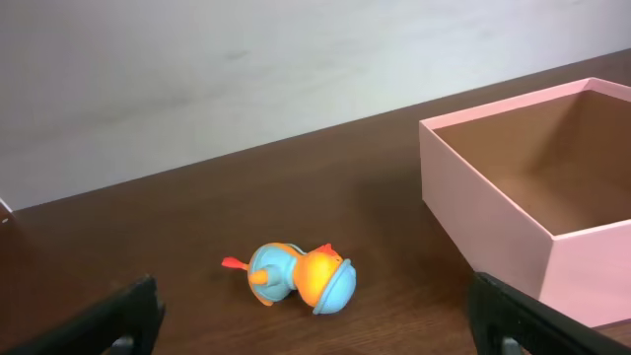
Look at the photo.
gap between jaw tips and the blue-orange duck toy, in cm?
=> About 18.9 centimetres straight-line.
